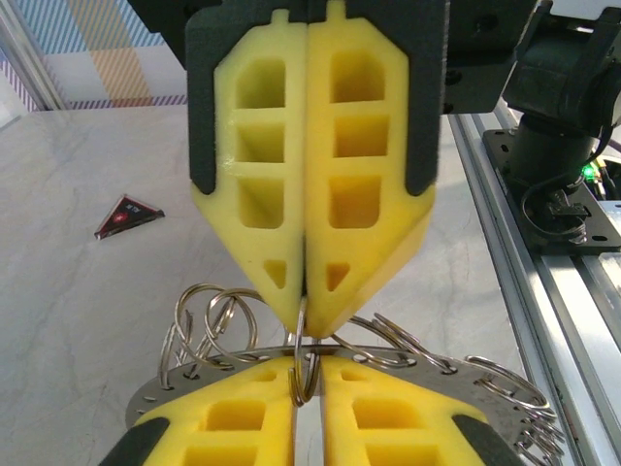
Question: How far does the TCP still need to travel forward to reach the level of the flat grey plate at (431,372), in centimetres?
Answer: 1.4 cm.

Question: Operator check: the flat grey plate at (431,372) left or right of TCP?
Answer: Right.

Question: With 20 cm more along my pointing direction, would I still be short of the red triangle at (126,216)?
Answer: Yes.

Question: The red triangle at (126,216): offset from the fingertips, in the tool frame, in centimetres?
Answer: 18.8 cm to the left, 8.5 cm down and 29.9 cm forward.

